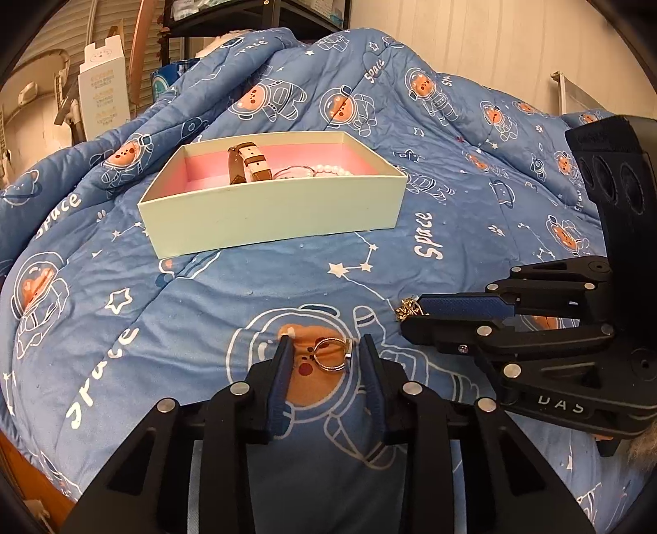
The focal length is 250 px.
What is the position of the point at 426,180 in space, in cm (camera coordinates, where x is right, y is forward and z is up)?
(13.1, 29.9, 12.7)

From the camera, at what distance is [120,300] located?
123 mm

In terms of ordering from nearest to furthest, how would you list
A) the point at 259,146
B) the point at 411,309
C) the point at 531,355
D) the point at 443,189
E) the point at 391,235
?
the point at 531,355, the point at 411,309, the point at 391,235, the point at 259,146, the point at 443,189

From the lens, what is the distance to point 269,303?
14.0cm

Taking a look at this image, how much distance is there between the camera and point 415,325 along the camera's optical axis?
12.6 cm

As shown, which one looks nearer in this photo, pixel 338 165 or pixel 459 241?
pixel 459 241

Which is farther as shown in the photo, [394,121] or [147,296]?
[394,121]

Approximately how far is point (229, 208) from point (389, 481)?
0.176m

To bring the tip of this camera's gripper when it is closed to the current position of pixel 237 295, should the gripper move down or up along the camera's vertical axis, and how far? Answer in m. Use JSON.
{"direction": "up", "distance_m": 0.024}

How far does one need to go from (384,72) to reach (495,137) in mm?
278

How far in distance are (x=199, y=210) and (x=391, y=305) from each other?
5.43 inches

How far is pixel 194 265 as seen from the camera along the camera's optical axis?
158mm

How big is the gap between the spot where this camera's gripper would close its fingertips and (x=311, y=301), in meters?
0.026

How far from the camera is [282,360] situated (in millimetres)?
98

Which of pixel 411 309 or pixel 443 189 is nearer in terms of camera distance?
pixel 411 309

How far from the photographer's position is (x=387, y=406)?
7.4 cm

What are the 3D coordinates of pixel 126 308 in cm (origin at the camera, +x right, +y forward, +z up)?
(-12.7, 12.0, -2.0)

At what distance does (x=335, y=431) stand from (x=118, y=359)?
4.61 inches

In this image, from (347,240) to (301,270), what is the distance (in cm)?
4.9

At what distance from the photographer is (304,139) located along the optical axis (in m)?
0.269

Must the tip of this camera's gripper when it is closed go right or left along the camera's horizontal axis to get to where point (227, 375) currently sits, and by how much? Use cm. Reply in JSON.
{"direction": "left", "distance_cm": 4.7}

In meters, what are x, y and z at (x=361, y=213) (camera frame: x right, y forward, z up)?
(0.026, 0.191, 0.049)

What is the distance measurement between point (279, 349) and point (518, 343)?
0.101 m

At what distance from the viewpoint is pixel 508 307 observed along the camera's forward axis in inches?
4.31

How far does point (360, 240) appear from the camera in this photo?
7.62 inches

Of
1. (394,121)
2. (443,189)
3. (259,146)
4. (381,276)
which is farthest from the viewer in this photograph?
(394,121)

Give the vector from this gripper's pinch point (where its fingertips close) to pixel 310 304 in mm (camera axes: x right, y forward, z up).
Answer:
(-10, 12, 19)
